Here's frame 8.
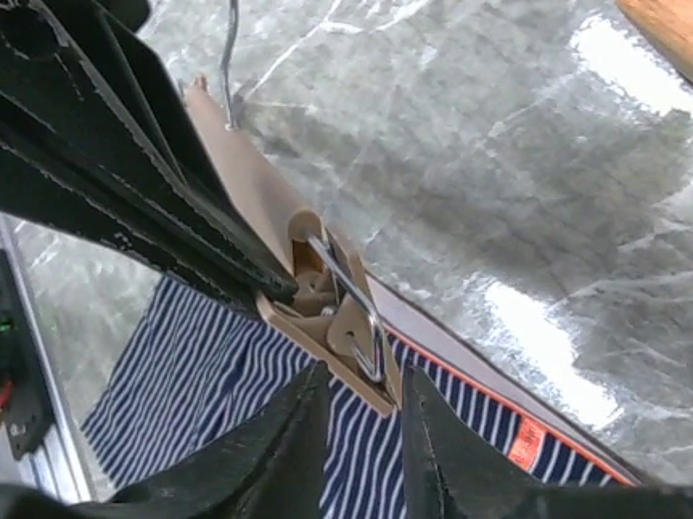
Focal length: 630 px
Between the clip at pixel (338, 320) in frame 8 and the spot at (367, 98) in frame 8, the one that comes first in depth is the clip at pixel (338, 320) in frame 8.
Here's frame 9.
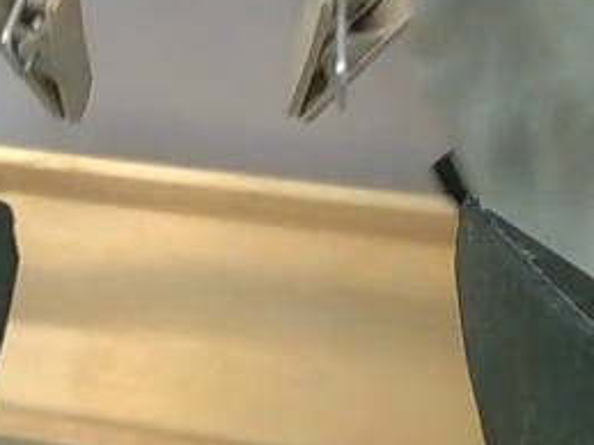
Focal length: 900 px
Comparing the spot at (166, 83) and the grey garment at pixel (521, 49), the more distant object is the spot at (166, 83).
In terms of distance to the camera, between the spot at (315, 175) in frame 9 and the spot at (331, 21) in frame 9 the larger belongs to the spot at (315, 175) in frame 9.
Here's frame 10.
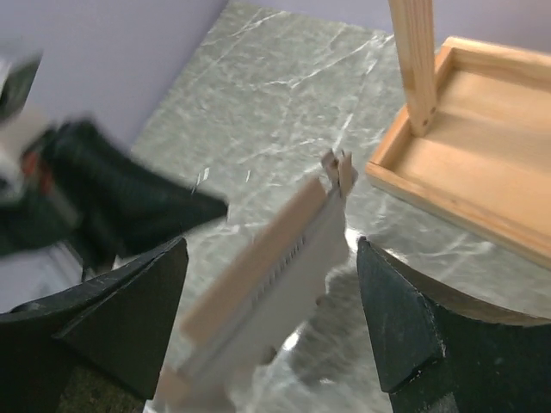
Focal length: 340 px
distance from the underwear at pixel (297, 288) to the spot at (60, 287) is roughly 656mm
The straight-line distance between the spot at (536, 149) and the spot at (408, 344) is 475mm.
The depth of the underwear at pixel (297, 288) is 353mm.
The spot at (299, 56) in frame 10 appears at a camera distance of 671mm.
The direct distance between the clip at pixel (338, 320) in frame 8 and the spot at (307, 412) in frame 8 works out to 36mm.
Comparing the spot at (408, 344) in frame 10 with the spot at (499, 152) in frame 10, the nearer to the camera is the spot at (408, 344) in frame 10.
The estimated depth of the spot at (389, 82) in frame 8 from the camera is 302mm.
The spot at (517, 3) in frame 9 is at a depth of 375mm.
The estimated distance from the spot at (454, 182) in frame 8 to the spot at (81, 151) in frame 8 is 174mm.
